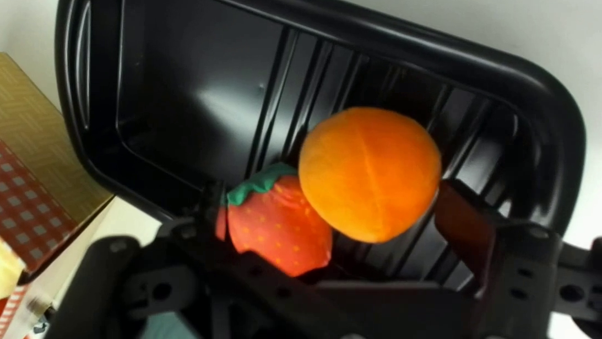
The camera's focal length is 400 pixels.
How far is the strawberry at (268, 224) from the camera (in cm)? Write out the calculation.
Physical span ≈ 4.9 cm
Edges: (243, 182), (300, 275)
Span in pixels = √((300 − 243)² + (275 − 182)²) = 109 px
Depth = focal length × physical span ÷ span in pixels = 400 × 4.9 ÷ 109 = 18.0 cm
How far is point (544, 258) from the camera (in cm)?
10.0
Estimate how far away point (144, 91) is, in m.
0.250
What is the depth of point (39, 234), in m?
0.214
